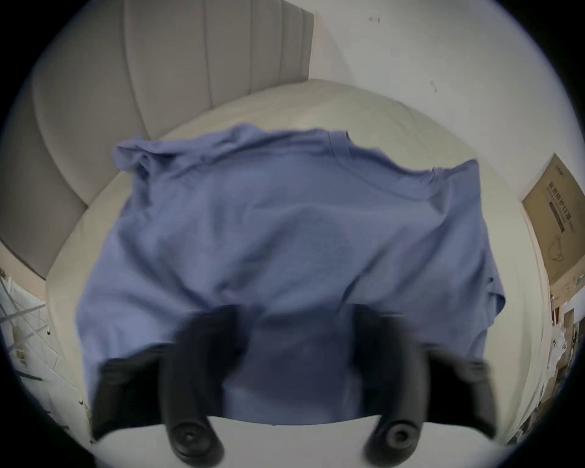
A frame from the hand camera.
shallower of pixel (288, 90) and pixel (354, 93): Pixel (288, 90)
distance from camera to pixel (340, 214): 17 centimeters
pixel (173, 178) distance from lens: 19 centimeters
depth reading for pixel (400, 274): 15 centimeters
camera proximity pixel (298, 113) vs pixel (250, 167): Pixel (250, 167)
